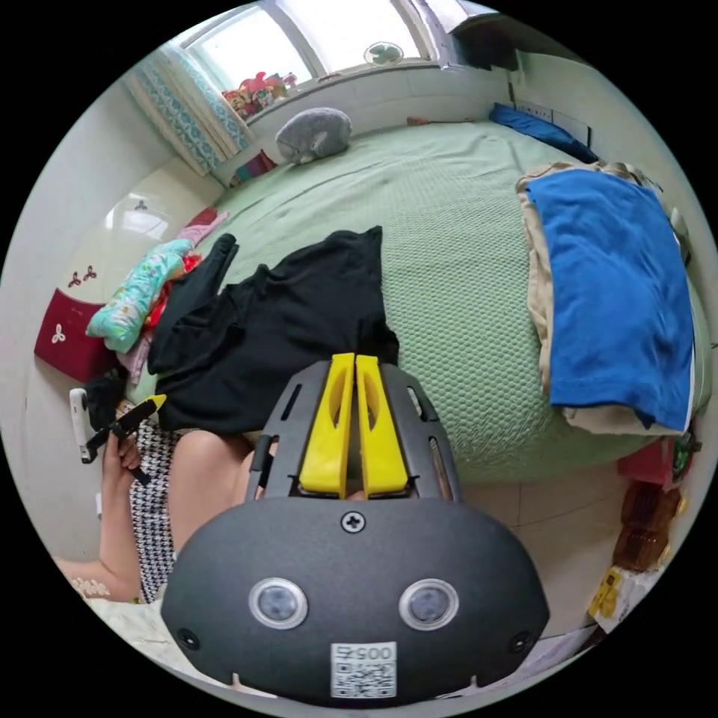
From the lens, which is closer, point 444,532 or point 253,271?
point 444,532

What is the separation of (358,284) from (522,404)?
8.49 inches

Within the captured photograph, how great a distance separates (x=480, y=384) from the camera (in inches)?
6.86

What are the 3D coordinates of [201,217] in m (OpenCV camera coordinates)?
(-0.870, -0.794, 0.768)

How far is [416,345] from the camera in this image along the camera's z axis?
0.208 m

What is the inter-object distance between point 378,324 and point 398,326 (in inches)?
1.22

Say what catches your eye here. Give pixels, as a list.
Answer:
- shirt [299, 314]

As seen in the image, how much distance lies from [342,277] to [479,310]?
161 millimetres

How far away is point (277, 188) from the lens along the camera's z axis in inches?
25.67

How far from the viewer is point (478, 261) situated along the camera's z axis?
0.215 metres

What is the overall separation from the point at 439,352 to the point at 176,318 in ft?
1.859

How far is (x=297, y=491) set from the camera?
52mm

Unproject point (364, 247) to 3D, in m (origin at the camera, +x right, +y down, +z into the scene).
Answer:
(0.005, -0.166, 0.274)

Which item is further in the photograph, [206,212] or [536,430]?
[206,212]

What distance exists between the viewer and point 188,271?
593 millimetres

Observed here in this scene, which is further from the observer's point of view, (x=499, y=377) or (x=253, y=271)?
(x=253, y=271)

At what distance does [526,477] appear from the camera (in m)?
0.163

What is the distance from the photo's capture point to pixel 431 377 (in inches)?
7.58
